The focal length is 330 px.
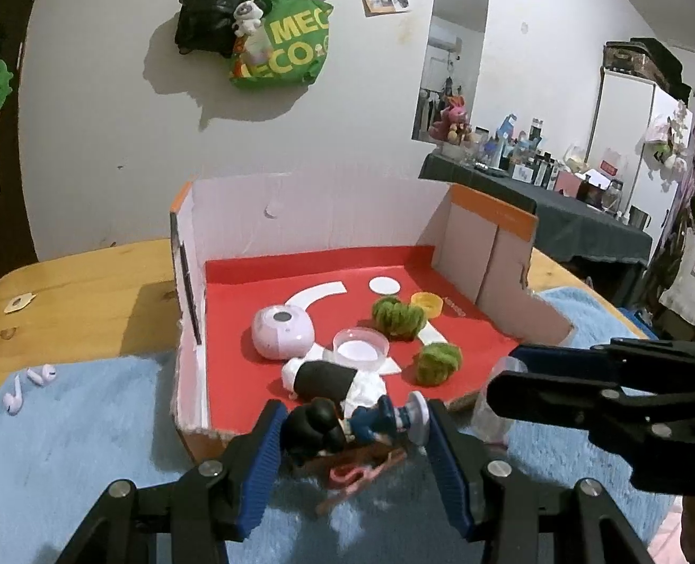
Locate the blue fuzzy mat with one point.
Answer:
[88, 459]

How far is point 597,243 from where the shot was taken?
1.029 metres

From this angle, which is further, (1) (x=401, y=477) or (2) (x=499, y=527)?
(1) (x=401, y=477)

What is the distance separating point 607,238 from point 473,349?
4.207ft

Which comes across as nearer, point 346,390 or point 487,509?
point 487,509

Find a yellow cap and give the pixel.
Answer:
(428, 304)

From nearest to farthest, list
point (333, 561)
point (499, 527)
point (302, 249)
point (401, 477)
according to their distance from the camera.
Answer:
point (499, 527) → point (333, 561) → point (401, 477) → point (302, 249)

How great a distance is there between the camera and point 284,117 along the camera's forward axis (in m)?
1.143

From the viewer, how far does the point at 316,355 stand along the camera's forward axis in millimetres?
235

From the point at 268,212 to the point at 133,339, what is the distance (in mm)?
171

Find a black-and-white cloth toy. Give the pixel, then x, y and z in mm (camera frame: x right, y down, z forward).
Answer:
[332, 380], at (-9, 57, 183)

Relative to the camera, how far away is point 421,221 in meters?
0.357

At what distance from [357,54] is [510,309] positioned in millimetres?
1232

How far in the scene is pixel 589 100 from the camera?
4.569 feet

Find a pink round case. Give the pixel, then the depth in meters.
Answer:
(281,332), 0.219 meters

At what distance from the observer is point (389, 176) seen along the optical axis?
0.325 meters

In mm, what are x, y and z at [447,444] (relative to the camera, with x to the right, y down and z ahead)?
(30, 47, 84)

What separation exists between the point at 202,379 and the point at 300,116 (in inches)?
47.41

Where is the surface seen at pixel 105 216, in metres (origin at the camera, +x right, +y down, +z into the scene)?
(-1.013, -0.312, 1.074)

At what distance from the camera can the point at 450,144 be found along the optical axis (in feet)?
4.348

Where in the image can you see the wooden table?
(78,295)

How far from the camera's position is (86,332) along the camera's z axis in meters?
0.235

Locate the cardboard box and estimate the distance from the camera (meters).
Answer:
(332, 216), 0.325 meters
